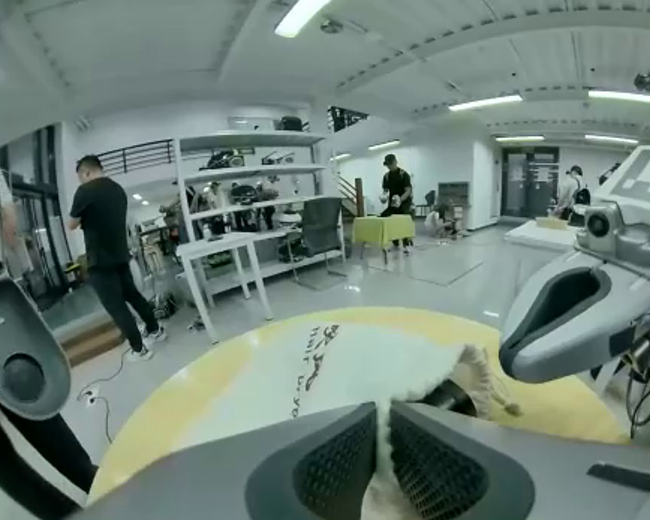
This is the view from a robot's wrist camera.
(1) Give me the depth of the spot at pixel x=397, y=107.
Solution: 4.304 meters
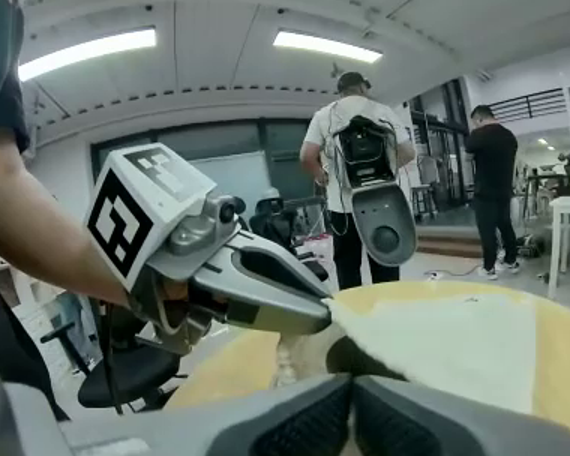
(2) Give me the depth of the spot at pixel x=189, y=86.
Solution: 3.033 meters
